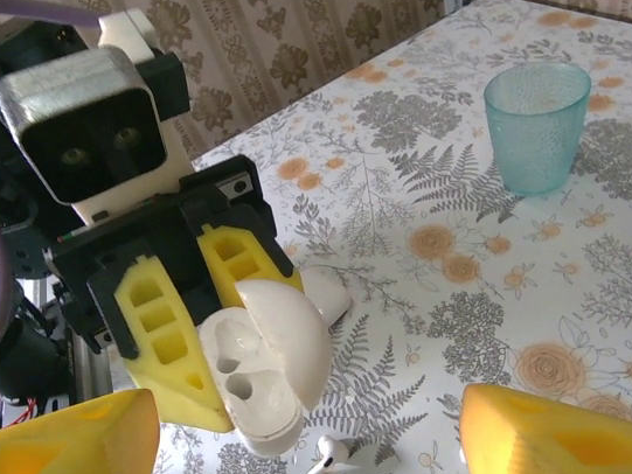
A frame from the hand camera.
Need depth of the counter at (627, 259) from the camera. Maybe 349 millimeters.
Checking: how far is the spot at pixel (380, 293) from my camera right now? Looks like 399 millimeters.
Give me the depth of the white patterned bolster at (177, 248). I don't see the white patterned bolster anywhere in the frame.
